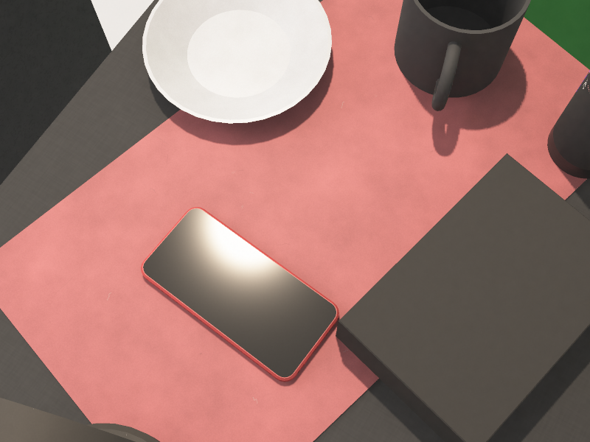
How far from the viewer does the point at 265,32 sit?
630mm

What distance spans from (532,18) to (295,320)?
2.050 feet

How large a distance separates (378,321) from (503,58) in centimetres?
24.1

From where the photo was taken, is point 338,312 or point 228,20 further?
point 228,20

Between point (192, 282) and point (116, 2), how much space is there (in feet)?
3.290

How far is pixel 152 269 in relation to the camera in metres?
0.550

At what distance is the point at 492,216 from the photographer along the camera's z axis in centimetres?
52.2

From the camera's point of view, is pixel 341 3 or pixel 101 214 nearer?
pixel 101 214

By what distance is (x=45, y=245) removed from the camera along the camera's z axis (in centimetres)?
56.6

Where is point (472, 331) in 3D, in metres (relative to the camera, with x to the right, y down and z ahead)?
(0.117, 0.073, 0.493)

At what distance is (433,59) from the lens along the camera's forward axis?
22.42 inches

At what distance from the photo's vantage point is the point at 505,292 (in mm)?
502

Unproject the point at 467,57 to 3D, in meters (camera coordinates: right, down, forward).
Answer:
(0.129, -0.122, 0.557)

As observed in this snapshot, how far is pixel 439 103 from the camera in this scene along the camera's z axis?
1.813 ft

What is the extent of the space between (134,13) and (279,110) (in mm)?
910

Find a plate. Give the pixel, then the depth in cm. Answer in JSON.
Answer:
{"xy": [236, 55], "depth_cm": 62.2}

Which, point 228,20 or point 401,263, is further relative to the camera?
point 228,20

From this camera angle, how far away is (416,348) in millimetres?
489
